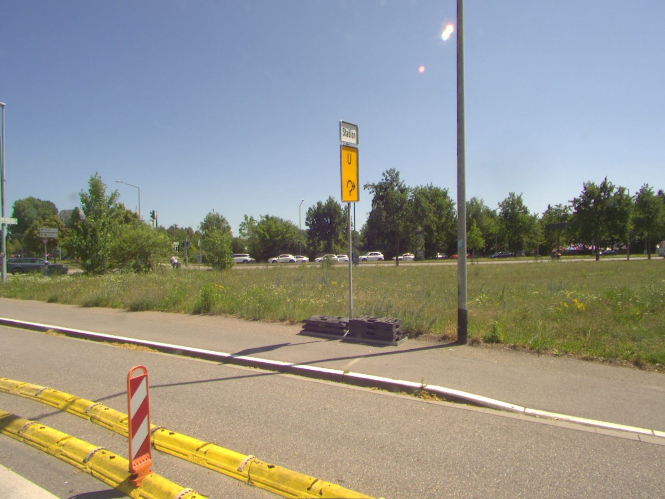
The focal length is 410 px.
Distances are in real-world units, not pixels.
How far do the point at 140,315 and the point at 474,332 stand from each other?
7.64m

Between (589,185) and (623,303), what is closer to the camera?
(623,303)

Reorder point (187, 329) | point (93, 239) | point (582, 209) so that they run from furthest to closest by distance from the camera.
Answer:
point (582, 209) > point (93, 239) > point (187, 329)

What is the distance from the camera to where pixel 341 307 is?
29.7 feet

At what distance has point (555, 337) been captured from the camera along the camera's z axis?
6347mm

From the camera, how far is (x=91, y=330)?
809 cm

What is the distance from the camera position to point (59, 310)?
35.9ft

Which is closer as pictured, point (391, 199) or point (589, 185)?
point (391, 199)

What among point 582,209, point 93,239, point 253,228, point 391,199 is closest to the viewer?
point 93,239

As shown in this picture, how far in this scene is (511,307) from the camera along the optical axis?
9.69 meters

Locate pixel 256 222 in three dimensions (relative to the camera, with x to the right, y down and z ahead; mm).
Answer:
(-12938, -4332, 69019)

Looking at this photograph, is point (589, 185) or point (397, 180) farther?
point (589, 185)

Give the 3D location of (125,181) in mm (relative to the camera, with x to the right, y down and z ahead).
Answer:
(-25637, -8009, 50099)

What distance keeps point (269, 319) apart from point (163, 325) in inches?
85.6

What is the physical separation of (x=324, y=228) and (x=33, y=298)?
2220 inches

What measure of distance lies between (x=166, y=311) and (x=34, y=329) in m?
2.75

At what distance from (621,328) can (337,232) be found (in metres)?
65.1

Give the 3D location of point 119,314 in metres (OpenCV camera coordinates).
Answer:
(-5.32, 1.55, 10.09)

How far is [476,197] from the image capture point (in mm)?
79148

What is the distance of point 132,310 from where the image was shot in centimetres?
1050

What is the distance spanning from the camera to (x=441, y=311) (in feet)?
31.4

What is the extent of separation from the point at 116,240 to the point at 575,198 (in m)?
56.4

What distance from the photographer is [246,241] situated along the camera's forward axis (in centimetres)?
7208
